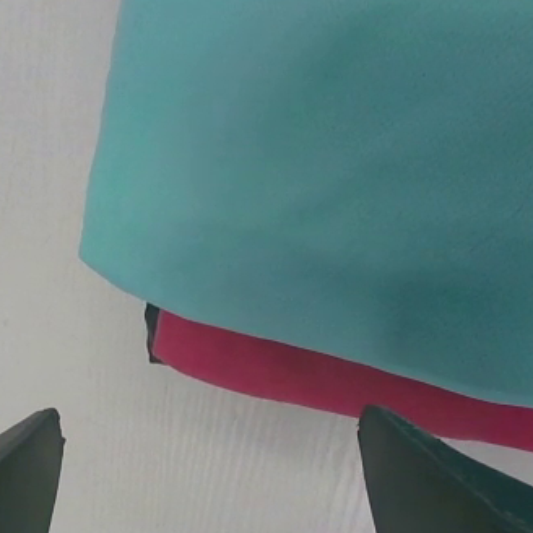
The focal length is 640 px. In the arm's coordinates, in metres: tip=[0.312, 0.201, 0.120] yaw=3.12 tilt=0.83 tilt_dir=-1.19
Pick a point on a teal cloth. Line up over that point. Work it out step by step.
Teal cloth: at (442, 168)
Spot straight below the gripper: (281, 381)
Offset right in the picture ≈ 0.048 m
Offset up in the picture ≈ 0.059 m
Picture right, in the arm's axes = (cos(yaw), sin(yaw)) = (cos(3.12), sin(3.12)) = (-1.000, 0.022)
Picture up, in the arm's axes = (-sin(yaw), cos(yaw)) = (-0.022, -1.000)
Move = offset right × picture right + offset up × picture up = 0.048 × (-1.000, 0.022) + 0.059 × (-0.022, -1.000) = (-0.049, -0.058) m
Goal = tip + move = (0.312, 0.201) + (-0.049, -0.058) = (0.263, 0.143) m
Distance to move = √((-0.049)² + (-0.058)²) = 0.076 m
Lined up before the move (within 0.02 m)? 0.076 ≥ 0.02, so no
